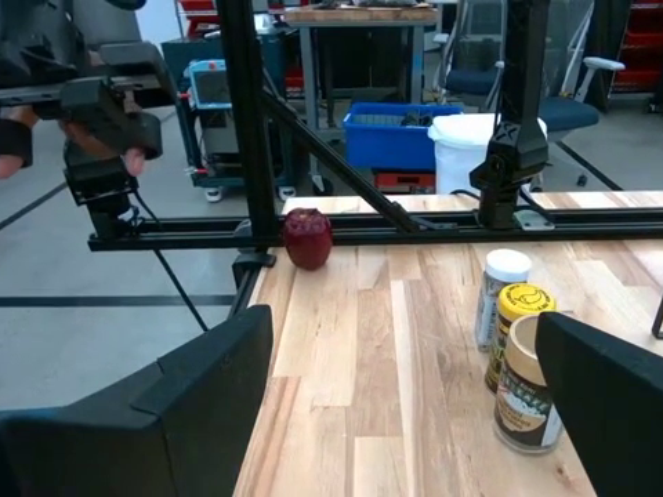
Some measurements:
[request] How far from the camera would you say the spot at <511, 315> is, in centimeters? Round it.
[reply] Its depth is about 38 centimeters.
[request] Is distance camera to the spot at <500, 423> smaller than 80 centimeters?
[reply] yep
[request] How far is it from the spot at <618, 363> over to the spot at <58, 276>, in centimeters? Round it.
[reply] Just about 244 centimeters.
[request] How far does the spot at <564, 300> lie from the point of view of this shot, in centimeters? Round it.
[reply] Maybe 55 centimeters.
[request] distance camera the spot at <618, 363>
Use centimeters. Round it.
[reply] Maybe 7 centimeters.
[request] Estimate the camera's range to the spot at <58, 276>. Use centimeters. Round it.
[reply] Estimated at 214 centimeters.
